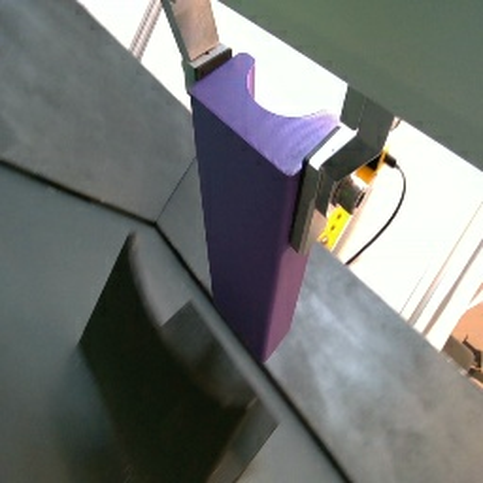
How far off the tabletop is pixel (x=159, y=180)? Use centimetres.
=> 5.4
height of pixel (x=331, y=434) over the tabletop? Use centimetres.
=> 1.7
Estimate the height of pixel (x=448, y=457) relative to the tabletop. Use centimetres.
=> 7.7
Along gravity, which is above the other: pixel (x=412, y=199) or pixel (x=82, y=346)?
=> pixel (x=412, y=199)
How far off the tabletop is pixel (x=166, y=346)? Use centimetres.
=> 5.6
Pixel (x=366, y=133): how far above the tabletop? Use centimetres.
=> 17.2
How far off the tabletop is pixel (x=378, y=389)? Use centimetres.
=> 7.3
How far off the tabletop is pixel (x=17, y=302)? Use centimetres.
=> 0.0
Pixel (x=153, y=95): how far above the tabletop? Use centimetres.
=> 13.9
